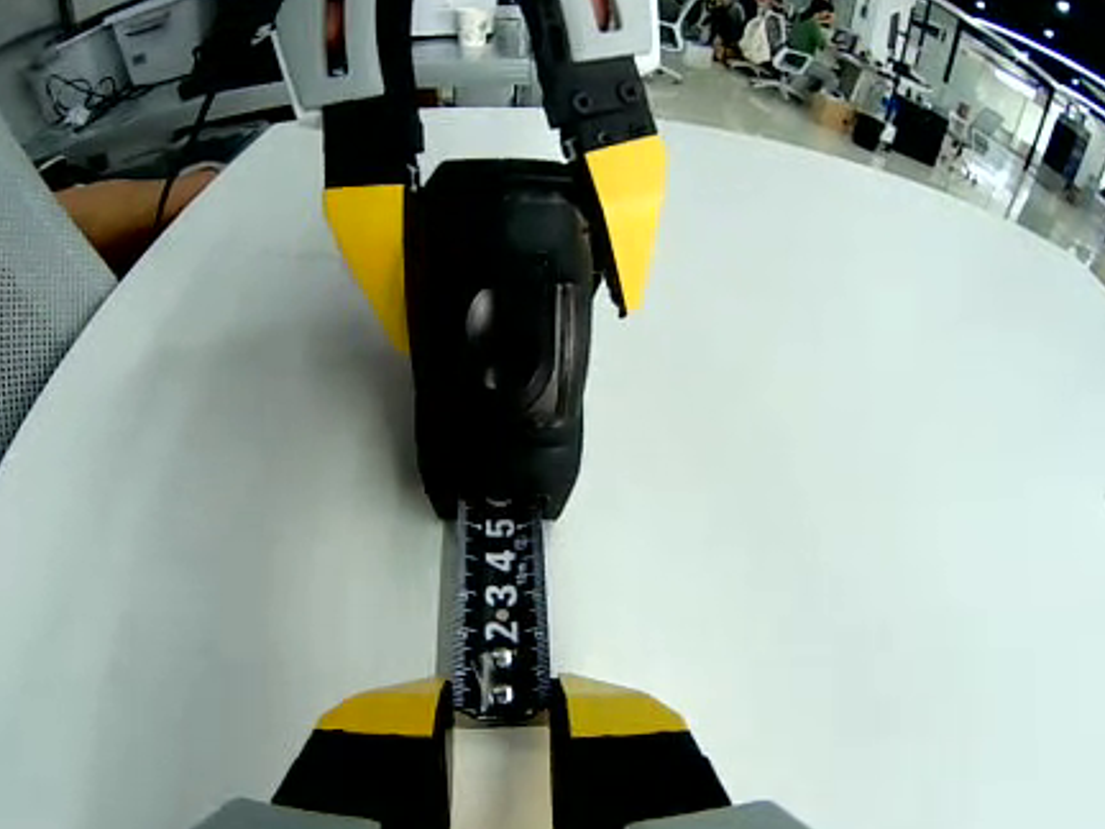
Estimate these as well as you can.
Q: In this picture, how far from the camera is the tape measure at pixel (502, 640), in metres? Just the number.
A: 0.119
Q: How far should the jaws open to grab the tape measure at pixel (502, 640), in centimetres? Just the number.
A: 2.2
